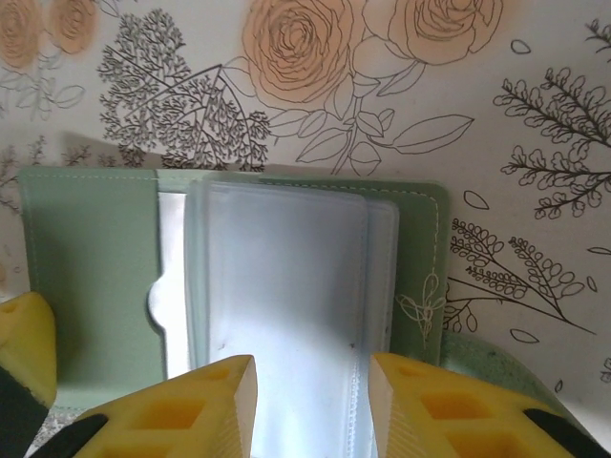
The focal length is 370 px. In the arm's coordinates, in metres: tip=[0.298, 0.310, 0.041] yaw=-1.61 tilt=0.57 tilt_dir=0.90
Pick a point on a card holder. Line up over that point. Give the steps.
Card holder: at (86, 248)
Spot straight below the gripper: (342, 341)
Error right in the image ≈ -0.103 m
Error up in the image ≈ 0.023 m
Image right, in the arm's axes = (cos(yaw), sin(yaw)) = (cos(-1.61), sin(-1.61)) = (-0.039, -0.999)
Image up, in the arm's axes = (-sin(yaw), cos(yaw)) = (0.999, -0.039)
Move = error right · image right + error up · image up = -0.103 · (-0.039, -0.999) + 0.023 · (0.999, -0.039) = (0.027, 0.102) m
New position = tip + move = (0.298, 0.310) + (0.027, 0.102) = (0.325, 0.412) m
Length of the move = √(0.027² + 0.102²) = 0.106 m
Already lined up (within 0.02 m)? 0.106 ≥ 0.02, so no
